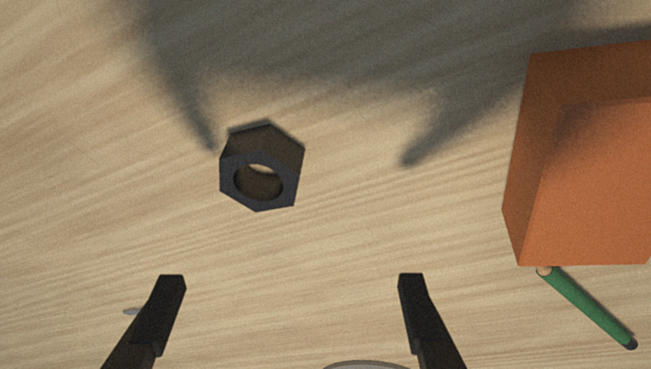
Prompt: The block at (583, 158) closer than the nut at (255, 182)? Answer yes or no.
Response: Yes

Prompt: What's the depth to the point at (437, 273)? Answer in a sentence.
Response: The z-distance from the camera to the point at (437, 273) is 21.9 centimetres.

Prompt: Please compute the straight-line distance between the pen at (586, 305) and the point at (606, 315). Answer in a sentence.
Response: The point at (606, 315) lies at a distance from the pen at (586, 305) of about 2.2 centimetres.

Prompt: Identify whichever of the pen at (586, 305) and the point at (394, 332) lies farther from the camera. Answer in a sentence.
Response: Comparing the point at (394, 332) and the pen at (586, 305), the more distant object is the point at (394, 332).

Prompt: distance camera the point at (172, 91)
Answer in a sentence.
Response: Seen from the camera, the point at (172, 91) lies at a depth of 15.2 centimetres.

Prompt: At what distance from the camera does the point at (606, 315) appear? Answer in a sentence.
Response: The z-distance from the camera to the point at (606, 315) is 22.1 centimetres.

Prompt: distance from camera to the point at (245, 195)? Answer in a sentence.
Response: From the look of it, the point at (245, 195) is 16.5 centimetres from the camera.

